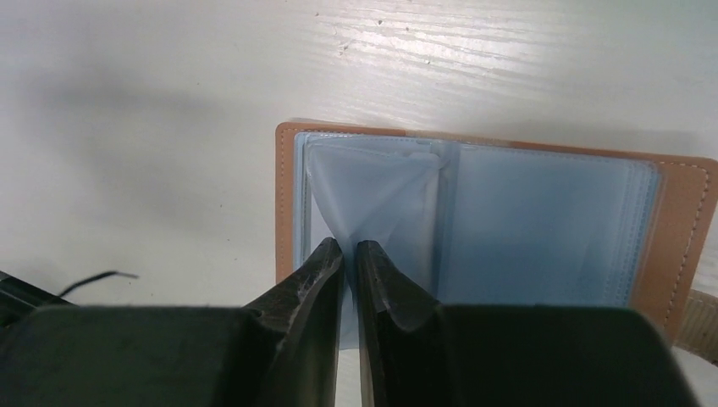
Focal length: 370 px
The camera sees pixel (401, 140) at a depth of 15.2 cm.
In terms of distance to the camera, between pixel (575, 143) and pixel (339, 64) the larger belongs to pixel (339, 64).
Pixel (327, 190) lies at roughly 16.5 cm from the camera.
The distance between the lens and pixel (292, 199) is 17.7 cm.
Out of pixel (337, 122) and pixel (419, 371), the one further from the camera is pixel (337, 122).
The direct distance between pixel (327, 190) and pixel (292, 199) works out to 2.2 cm.
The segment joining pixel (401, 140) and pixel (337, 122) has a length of 3.1 cm.
